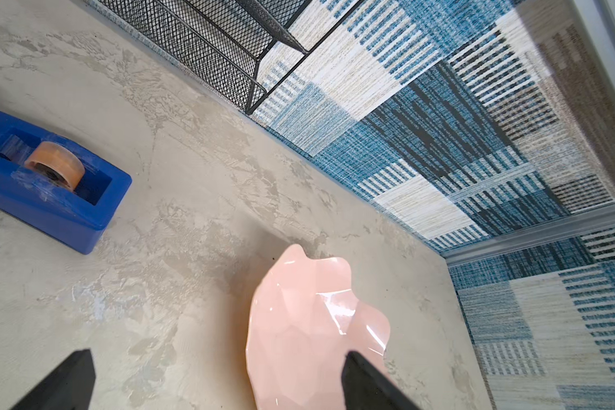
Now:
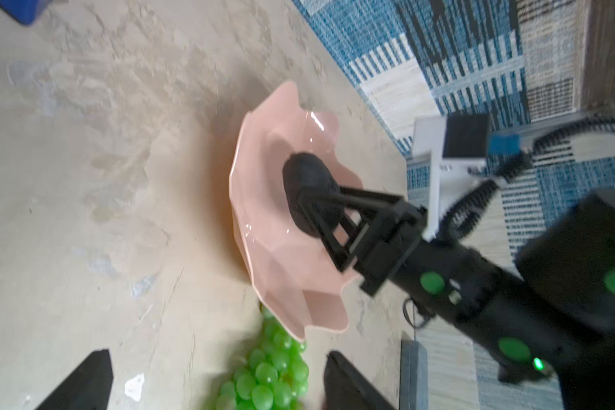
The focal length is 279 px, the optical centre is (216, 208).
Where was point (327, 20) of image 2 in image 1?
[328, 157]
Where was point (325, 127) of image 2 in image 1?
[337, 269]
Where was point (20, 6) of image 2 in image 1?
[84, 244]
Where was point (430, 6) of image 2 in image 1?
[418, 138]
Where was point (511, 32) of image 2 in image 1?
[507, 147]
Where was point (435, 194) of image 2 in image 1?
moved
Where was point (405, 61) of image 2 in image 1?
[412, 178]
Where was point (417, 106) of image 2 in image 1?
[438, 210]
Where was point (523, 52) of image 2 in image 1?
[527, 159]
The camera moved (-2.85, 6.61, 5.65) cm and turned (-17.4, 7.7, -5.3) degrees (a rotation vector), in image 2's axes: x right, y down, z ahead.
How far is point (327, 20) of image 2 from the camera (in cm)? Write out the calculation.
Match in image 1: (328, 157)
Lens distortion: small, but non-square pixels can throw off triangulation
Depth by eye ≈ 52.7 cm
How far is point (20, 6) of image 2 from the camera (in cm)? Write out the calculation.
Match in image 1: (84, 244)
Lens distortion: small, but non-square pixels can throw off triangulation
Depth by eye ≈ 17.6 cm
